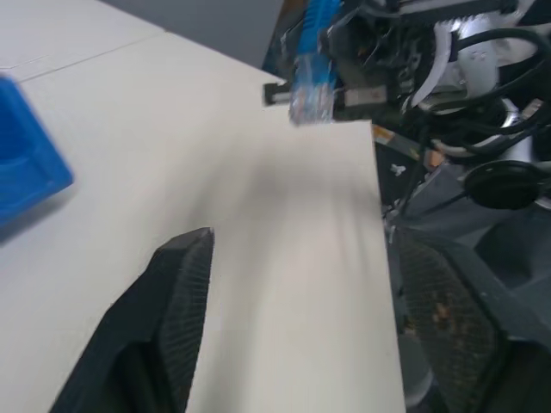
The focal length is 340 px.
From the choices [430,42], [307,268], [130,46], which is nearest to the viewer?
[430,42]

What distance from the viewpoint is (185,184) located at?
11.30 inches

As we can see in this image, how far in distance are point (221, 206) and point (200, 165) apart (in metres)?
0.054

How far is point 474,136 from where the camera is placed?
0.268 m

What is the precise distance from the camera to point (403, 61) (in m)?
0.177

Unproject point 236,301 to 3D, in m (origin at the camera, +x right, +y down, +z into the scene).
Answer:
(-0.025, 0.061, 0.219)

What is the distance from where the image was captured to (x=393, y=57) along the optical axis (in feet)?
0.563

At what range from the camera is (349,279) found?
0.277 meters

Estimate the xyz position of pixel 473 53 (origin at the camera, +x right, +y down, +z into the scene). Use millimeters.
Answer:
(128, -100, 217)

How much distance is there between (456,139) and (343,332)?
174 millimetres

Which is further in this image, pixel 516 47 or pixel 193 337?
pixel 516 47

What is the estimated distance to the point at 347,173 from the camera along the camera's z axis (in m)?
0.408

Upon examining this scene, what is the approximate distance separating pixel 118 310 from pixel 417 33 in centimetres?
18.4

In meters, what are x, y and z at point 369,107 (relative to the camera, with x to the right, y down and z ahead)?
(0.057, -0.061, 0.205)

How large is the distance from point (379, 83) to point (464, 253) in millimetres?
146

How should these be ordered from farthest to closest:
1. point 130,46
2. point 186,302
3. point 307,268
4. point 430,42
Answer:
point 130,46 > point 307,268 > point 430,42 > point 186,302

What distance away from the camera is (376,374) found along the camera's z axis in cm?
21.9

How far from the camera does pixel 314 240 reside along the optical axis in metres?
0.296

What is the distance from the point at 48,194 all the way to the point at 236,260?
12.5 centimetres

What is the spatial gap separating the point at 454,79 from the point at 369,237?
15.9 centimetres

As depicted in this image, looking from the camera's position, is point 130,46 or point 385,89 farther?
point 130,46

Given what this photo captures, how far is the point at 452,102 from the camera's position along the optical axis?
23.7cm

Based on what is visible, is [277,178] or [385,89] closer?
[385,89]
